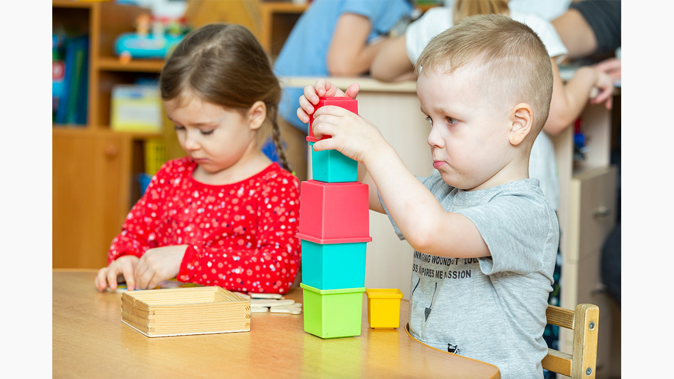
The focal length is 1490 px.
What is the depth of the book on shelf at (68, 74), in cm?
456.2
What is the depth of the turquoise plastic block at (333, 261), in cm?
174.1
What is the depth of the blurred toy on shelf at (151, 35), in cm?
441.1
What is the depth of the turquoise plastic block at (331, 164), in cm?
173.1
